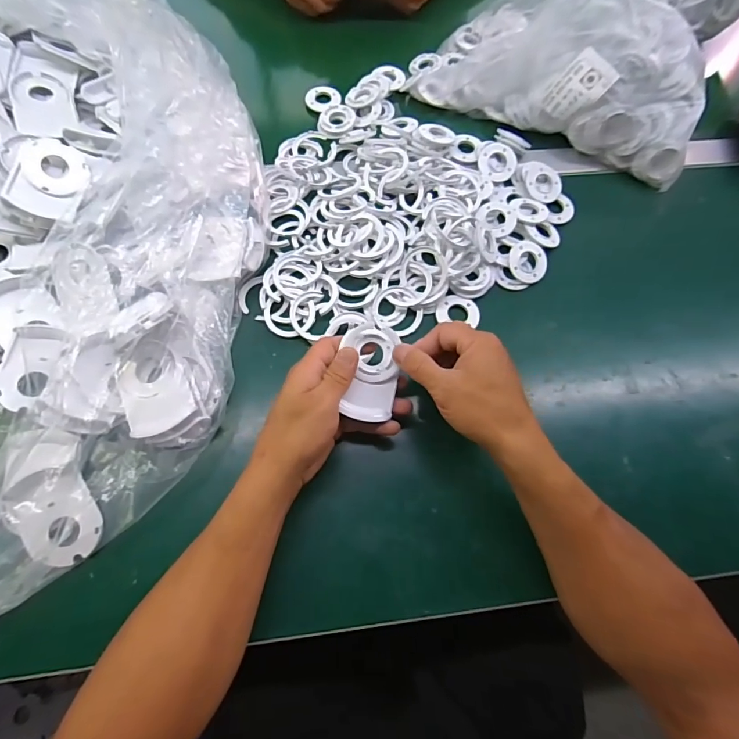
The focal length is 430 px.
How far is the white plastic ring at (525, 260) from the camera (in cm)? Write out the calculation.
Opposite edges: (526, 240), (526, 285)
Actual span ≈ 4.9 cm
Apparent span = 285 - 240 = 45 px
Depth = focal length * actual span / apparent span = 430 * 4.9 / 45 = 46.8 cm
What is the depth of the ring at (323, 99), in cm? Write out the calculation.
Opposite edges: (304, 99), (341, 99)
Actual span ≈ 4.8 cm
Apparent span = 341 - 304 = 37 px
Depth = focal length * actual span / apparent span = 430 * 4.8 / 37 = 55.8 cm
